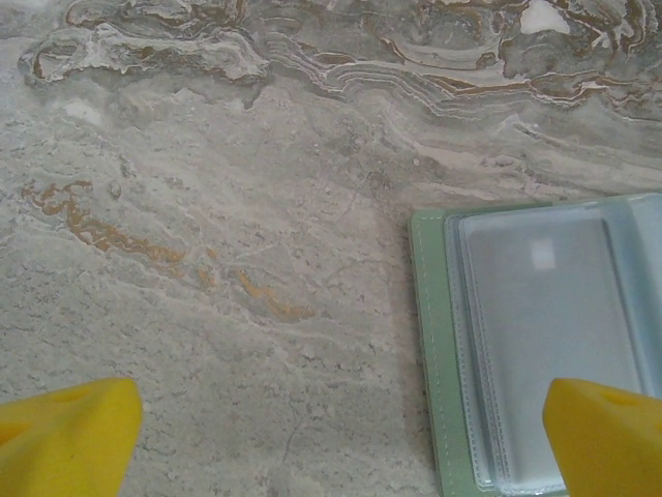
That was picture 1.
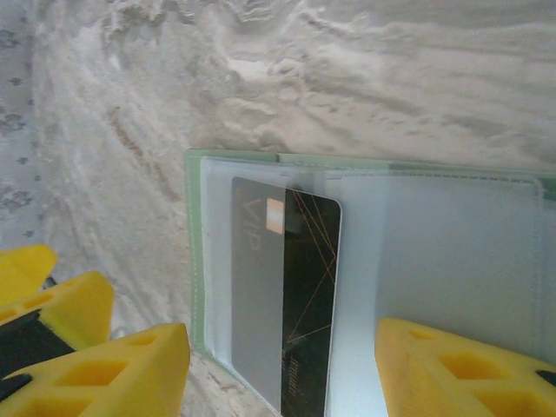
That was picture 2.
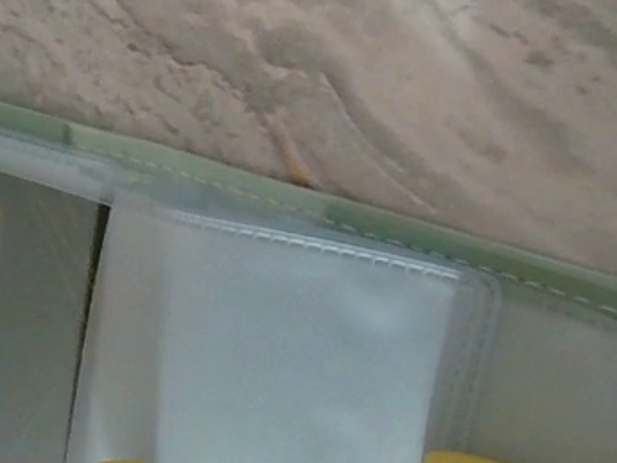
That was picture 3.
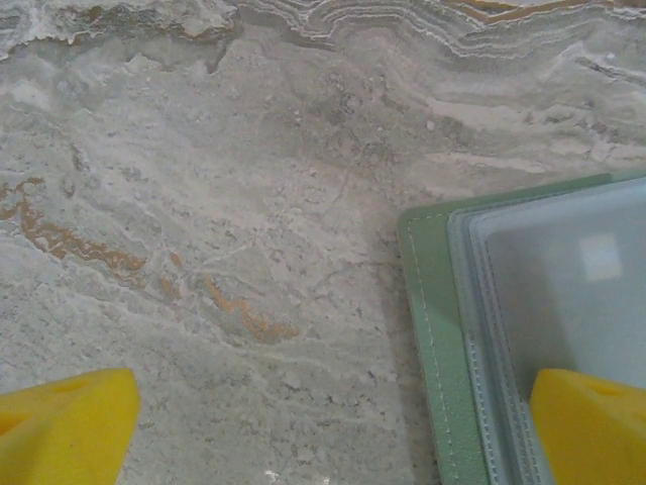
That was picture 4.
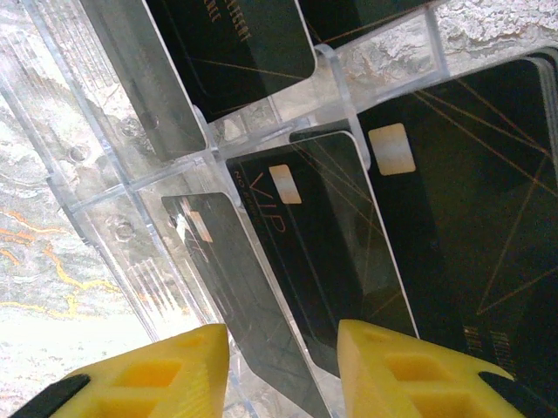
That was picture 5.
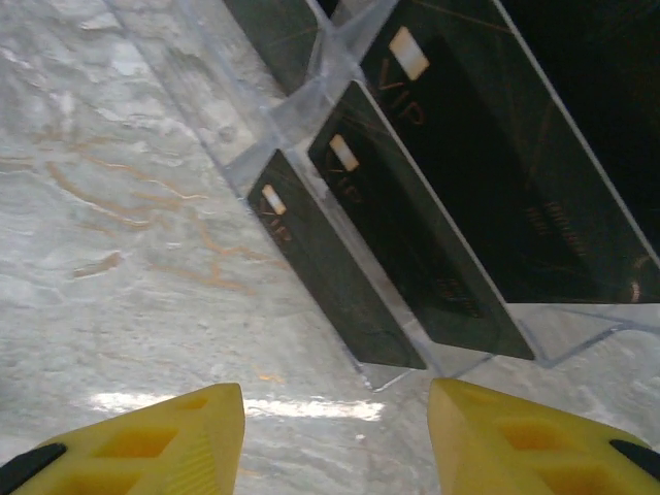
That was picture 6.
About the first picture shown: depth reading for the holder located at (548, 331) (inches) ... 5.6
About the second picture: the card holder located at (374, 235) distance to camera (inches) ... 3.8
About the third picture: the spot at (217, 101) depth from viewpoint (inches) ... 4.0
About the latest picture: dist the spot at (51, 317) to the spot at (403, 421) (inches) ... 6.6
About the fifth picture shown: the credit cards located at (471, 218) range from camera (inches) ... 2.8
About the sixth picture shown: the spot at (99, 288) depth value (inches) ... 7.1
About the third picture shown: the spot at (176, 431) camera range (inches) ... 4.2
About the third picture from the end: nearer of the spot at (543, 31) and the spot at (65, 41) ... spot at (543, 31)
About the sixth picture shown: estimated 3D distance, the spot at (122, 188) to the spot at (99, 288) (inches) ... 1.8
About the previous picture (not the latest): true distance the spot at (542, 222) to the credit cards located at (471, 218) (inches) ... 0.5
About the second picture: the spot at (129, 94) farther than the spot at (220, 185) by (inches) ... 2.8
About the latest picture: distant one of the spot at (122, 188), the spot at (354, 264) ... spot at (122, 188)
